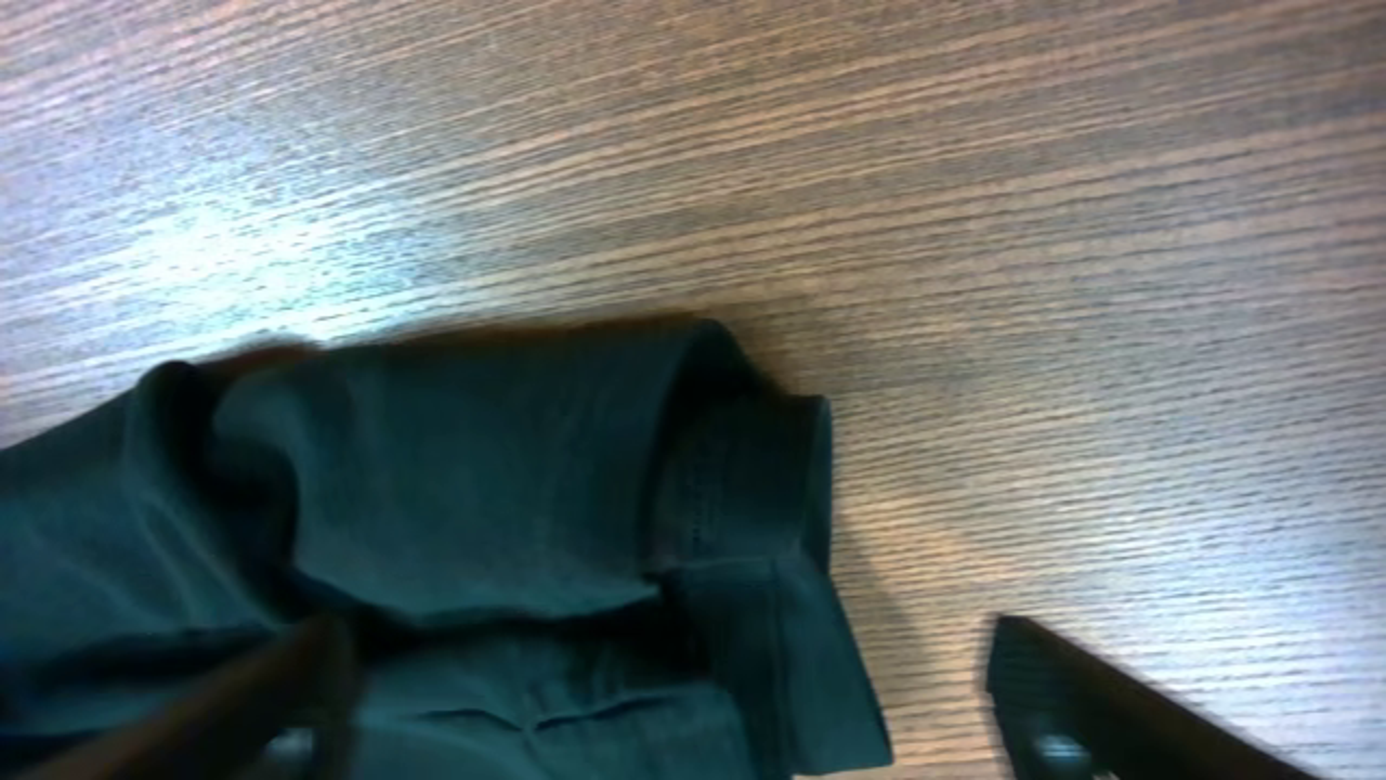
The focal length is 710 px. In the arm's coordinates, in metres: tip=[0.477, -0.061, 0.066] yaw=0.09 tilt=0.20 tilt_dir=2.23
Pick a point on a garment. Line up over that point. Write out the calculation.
Garment: pixel (542, 499)
Spot straight below the gripper: (714, 492)
Error right in the image: about -0.038 m
Error up in the image: about -0.005 m
Image right, in the arm's axes = (cos(yaw), sin(yaw)) = (cos(0.09), sin(0.09)) = (0.996, 0.090)
Image up, in the arm's axes = (-sin(yaw), cos(yaw)) = (-0.090, 0.996)
Move = error right * image right + error up * image up = -0.038 * (0.996, 0.090) + (-0.005) * (-0.090, 0.996) = (-0.037, -0.008) m
Target = tip + move = (0.477, -0.061) + (-0.037, -0.008) = (0.440, -0.069) m
Distance to move = sqrt((-0.037)^2 + (-0.008)^2) = 0.038 m
Lined up before moving (within 0.02 m)? 0.038 >= 0.02, so no
